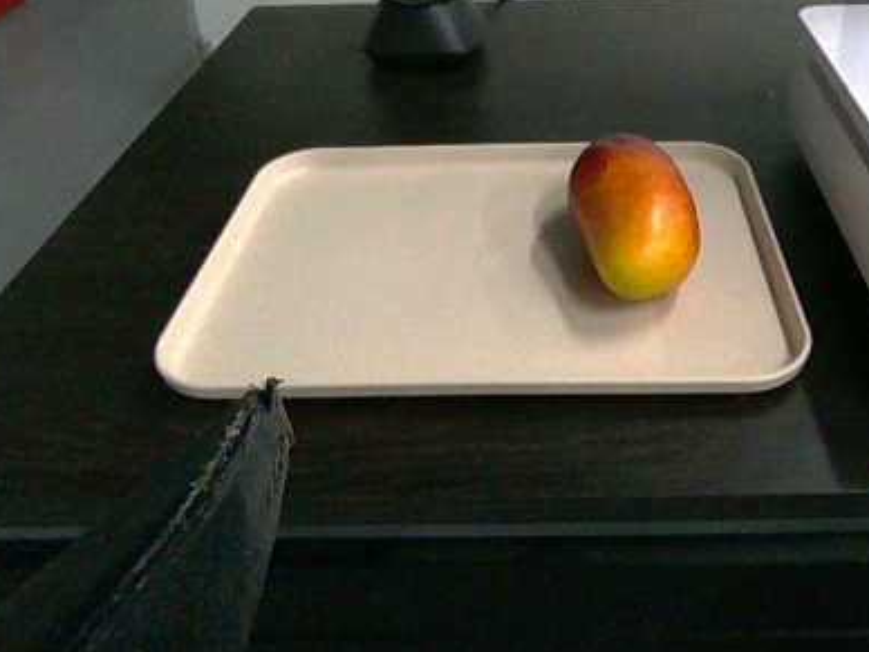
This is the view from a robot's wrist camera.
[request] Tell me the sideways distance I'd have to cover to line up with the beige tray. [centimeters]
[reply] 8.7 cm to the left.
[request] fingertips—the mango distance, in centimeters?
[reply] 34.1 cm.
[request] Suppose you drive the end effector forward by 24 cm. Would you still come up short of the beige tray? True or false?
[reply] True.
